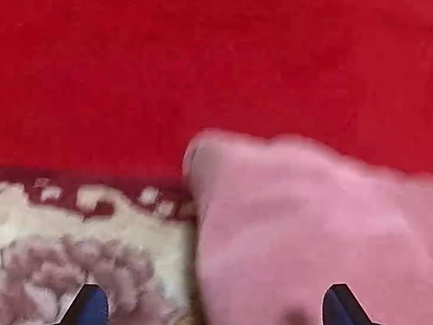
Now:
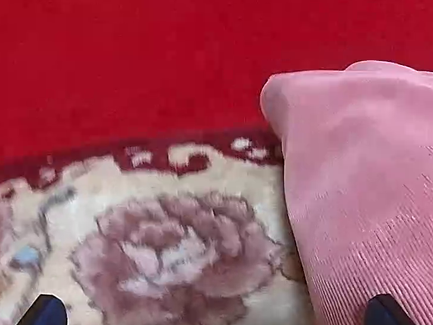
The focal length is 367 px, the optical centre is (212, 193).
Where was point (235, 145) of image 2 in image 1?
[143, 197]
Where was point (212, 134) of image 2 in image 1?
[122, 182]
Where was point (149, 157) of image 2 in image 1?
[58, 193]
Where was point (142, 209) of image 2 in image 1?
[46, 248]
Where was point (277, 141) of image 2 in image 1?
[189, 199]
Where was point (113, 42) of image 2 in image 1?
[45, 64]
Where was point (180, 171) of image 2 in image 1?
[86, 214]
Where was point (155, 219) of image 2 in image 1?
[58, 261]
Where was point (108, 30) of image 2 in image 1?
[44, 51]
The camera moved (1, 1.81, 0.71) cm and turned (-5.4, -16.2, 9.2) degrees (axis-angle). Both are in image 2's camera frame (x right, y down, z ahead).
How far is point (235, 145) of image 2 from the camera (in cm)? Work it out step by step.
Same point in image 1: (143, 197)
Lens distortion: small
Corrected for the turn = (143, 197) rotated by (5.4, 16.2, -9.2) degrees = (246, 165)
Parallax in y = 165 - 145 = 20 px
Pixels from centre = 165 - 193 = -28 px
Depth = (focal length · move down - pixels from centre · move ahead) / parallax = (367 · 1.81 - (-28) · 0.71) / 20 = (664.27 - (-19.88)) / 20 = 684.15 / 20 = 34.2 cm
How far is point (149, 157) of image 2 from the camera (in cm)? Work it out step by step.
Same point in image 1: (58, 193)
Lens distortion: too large to triangulate
Depth by eye ≈ 33.7 cm
